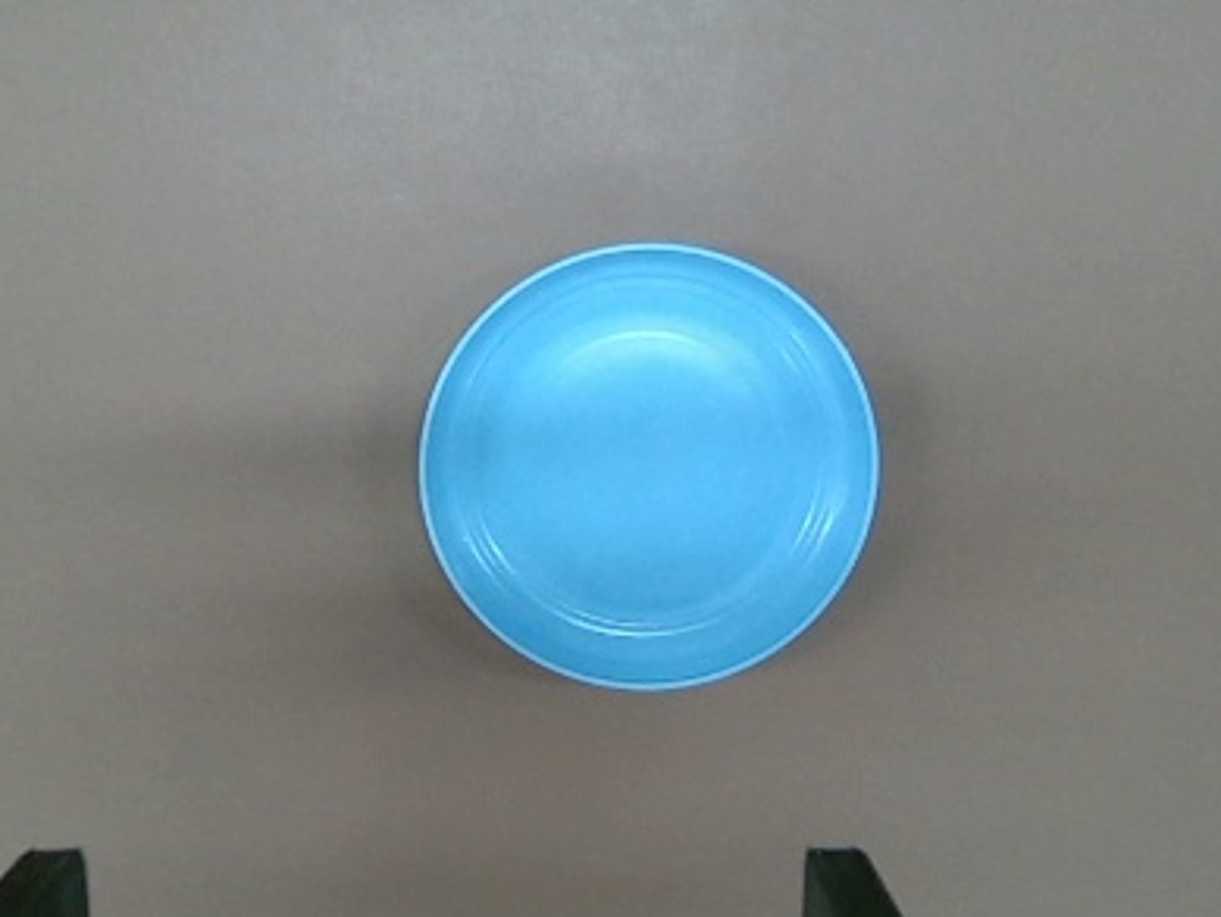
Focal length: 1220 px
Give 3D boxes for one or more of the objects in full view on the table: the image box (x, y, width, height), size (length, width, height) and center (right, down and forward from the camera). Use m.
blue plate: [420, 244, 460, 445]; [0.192, 0.190, 0.022]; [0.016, 0.004, 0.540] m

